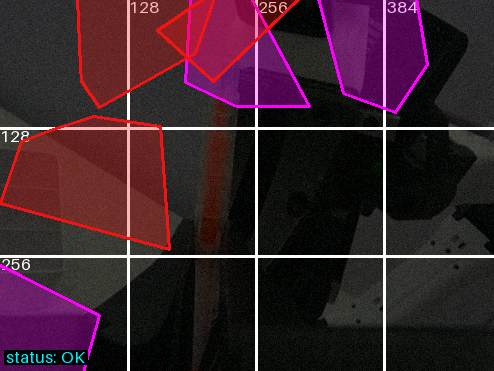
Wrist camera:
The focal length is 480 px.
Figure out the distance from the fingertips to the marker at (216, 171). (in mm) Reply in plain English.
The distance separating the marker at (216, 171) from the fingertips is 30 millimeters.
